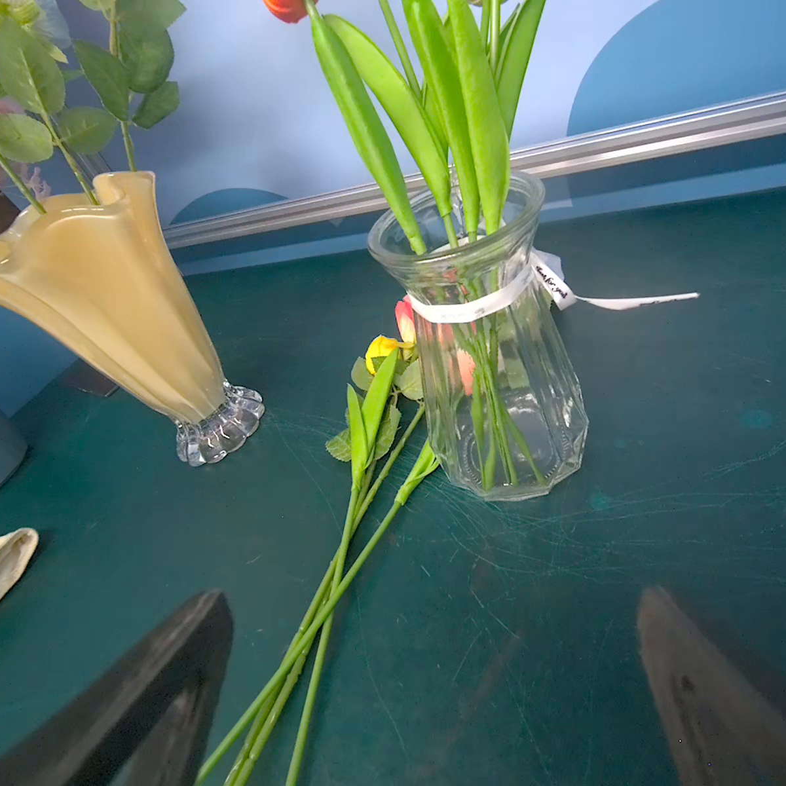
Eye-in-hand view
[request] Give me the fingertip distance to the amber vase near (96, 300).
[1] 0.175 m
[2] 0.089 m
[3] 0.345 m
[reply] 3
